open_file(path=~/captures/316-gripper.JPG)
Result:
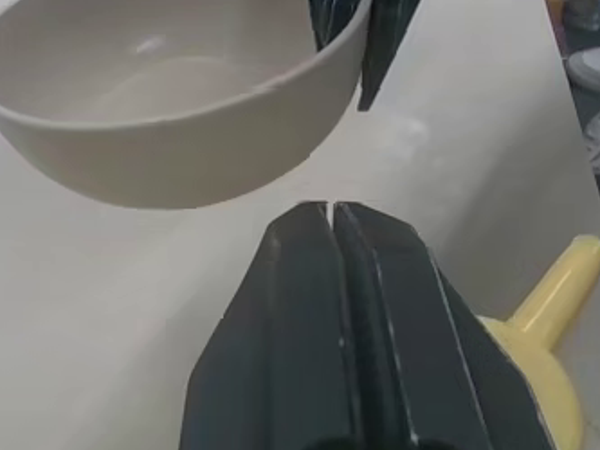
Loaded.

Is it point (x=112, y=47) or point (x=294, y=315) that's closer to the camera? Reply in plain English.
It looks like point (x=294, y=315) is nearer.
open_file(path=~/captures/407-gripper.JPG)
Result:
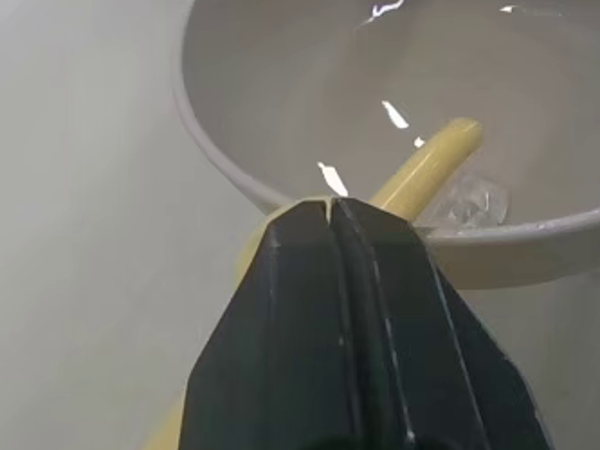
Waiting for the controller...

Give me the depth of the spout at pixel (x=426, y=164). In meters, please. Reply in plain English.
Close to 0.123 m.
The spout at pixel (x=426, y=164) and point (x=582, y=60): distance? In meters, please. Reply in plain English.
roughly 0.085 m
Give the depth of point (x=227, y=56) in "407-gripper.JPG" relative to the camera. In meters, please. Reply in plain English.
It's roughly 0.180 m from the lens.
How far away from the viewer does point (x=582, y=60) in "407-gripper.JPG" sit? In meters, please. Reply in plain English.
Roughly 0.183 m from the viewpoint.
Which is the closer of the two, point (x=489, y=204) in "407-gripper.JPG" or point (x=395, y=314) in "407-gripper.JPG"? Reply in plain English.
It's point (x=395, y=314) in "407-gripper.JPG".
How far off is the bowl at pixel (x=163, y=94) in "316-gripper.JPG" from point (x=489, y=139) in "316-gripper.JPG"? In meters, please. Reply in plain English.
Approximately 0.216 m.
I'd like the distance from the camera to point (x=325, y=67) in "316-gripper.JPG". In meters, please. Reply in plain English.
I'd say 0.197 m.
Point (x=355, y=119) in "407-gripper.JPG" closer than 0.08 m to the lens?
Nope
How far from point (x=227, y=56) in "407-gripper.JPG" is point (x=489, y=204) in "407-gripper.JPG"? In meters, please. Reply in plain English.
Best guess: 0.077 m.
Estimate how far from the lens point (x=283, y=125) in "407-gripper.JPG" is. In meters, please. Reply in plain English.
The camera is 0.188 m from point (x=283, y=125) in "407-gripper.JPG".
